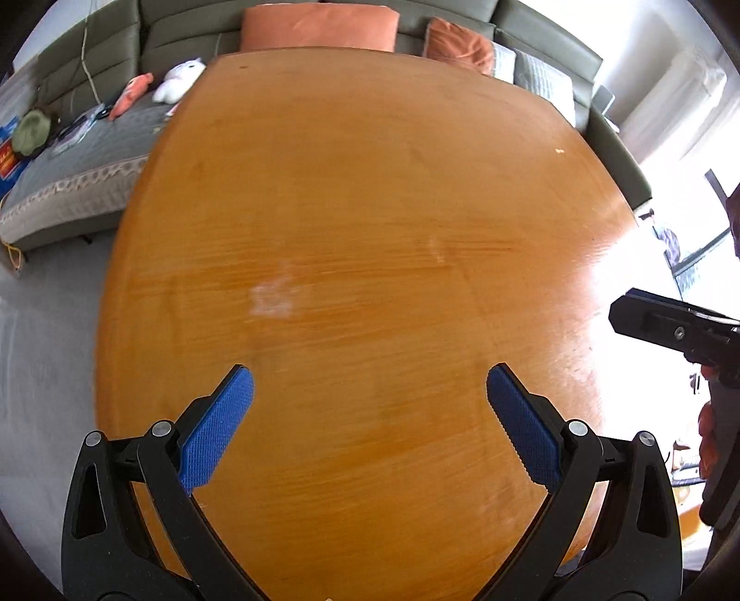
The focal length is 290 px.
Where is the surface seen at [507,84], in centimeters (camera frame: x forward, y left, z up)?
(46.3, -30.7, 48.0)

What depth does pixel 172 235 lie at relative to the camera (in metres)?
0.183

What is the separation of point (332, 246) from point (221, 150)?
0.162 m

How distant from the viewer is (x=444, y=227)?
233 millimetres

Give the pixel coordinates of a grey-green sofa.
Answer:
[91, 60]

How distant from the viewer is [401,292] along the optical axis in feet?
0.658

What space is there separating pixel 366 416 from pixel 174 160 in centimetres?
29.0

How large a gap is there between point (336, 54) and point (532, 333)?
513 mm

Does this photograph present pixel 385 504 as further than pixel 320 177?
No

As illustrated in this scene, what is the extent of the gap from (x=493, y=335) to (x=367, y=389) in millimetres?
103

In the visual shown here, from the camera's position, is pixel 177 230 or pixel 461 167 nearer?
pixel 177 230

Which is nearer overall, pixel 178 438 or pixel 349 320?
pixel 178 438

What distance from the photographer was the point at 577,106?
97.7 cm

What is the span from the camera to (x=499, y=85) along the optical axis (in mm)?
440

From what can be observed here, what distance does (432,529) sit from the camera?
13.7cm

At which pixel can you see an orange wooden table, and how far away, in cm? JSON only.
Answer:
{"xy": [360, 207], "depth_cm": 22.5}

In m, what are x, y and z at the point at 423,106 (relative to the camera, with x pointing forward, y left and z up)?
(0.319, -0.069, 0.254)

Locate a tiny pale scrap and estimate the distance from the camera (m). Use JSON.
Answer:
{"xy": [561, 151], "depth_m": 0.370}

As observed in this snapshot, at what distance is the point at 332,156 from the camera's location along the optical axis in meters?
0.244

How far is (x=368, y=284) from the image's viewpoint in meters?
0.199
